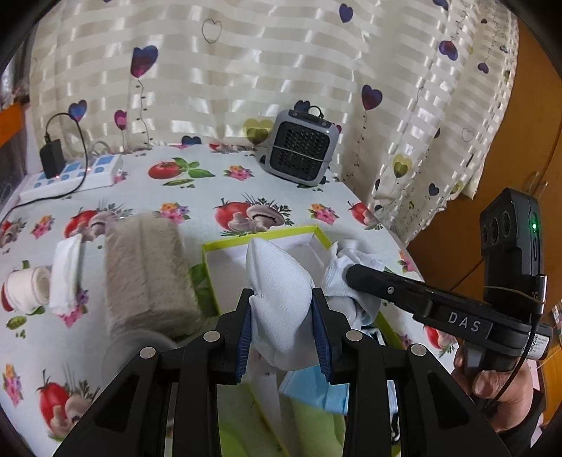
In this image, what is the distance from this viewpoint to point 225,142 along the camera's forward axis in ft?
1.50

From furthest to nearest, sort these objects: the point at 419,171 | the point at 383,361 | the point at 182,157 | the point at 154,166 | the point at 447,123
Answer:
the point at 419,171
the point at 447,123
the point at 182,157
the point at 154,166
the point at 383,361

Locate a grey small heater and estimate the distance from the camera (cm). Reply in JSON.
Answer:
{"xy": [300, 150], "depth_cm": 36.5}

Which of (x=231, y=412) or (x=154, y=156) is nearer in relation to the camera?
(x=231, y=412)

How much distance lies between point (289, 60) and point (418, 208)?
0.74 metres

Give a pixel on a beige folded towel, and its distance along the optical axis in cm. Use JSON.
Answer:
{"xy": [148, 274], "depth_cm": 14.1}

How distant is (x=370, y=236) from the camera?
358mm

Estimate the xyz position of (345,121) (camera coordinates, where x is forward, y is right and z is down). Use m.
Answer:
(0.492, 0.171, -0.308)

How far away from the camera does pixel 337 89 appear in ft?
1.37

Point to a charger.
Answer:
(52, 158)

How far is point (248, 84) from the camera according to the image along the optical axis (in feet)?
1.18

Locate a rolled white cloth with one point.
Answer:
(26, 294)

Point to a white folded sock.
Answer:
[67,271]

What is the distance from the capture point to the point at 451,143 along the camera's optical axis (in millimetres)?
534

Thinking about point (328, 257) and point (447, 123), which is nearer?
point (328, 257)

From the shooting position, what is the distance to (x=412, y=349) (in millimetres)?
63

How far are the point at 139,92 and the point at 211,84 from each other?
146 mm

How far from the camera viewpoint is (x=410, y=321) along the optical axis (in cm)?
24.9

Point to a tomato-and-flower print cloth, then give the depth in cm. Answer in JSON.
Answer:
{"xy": [218, 189], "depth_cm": 34.5}

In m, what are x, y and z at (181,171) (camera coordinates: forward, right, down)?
(0.357, -0.183, -0.124)

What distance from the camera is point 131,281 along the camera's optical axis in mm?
134

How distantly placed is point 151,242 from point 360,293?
17.8 centimetres

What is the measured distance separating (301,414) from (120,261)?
191 mm
